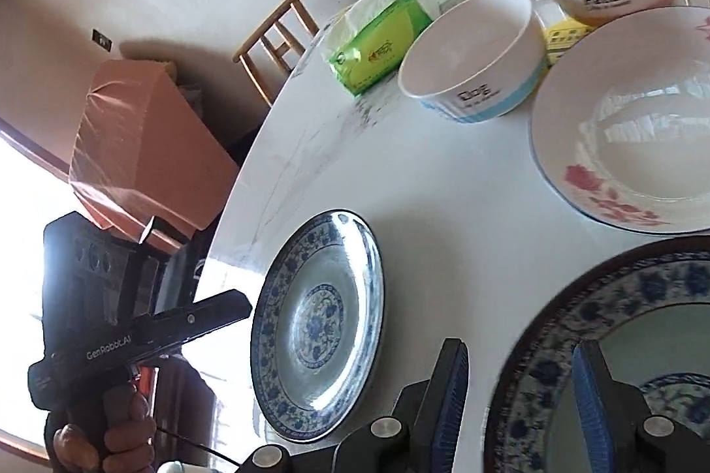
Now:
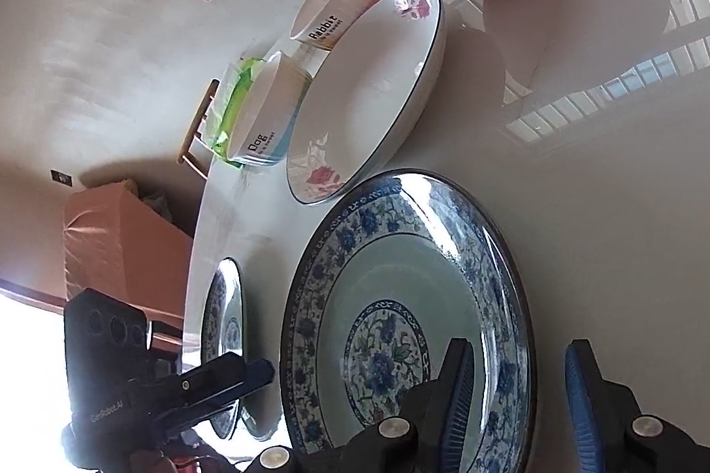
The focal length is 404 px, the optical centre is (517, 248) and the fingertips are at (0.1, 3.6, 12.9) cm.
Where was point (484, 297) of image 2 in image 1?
out of view
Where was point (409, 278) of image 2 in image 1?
out of view
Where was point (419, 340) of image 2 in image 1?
out of view
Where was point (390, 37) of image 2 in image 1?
[683, 51]
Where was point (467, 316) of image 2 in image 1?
out of view
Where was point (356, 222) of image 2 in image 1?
[677, 274]
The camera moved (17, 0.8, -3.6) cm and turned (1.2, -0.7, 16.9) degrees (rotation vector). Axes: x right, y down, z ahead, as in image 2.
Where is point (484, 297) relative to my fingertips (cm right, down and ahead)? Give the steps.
Match in image 1: out of view, so can't triangulate
Depth ≈ 15.6 cm
Right of the camera = (x - centre x) · depth / focal length = (484 - 517) · 15.6 / 404 = -1.3 cm
Down from the camera = (y - centre y) · depth / focal length = (297 - 248) · 15.6 / 404 = 1.9 cm
Offset = (right, down, depth) - fingertips = (-1.3, 1.9, 15.6) - (0.1, 3.6, 12.9) = (-1.4, -1.7, 2.7) cm
Between the fingers? no
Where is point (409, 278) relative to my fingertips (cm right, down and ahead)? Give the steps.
Match in image 1: out of view, so can't triangulate
Depth ≈ 19.2 cm
Right of the camera ≈ -5.3 cm
Down from the camera ≈ 1.5 cm
Offset = (right, down, depth) - fingertips = (-5.3, 1.5, 19.2) - (0.1, 3.6, 12.9) = (-5.4, -2.1, 6.3) cm
Between the fingers? no
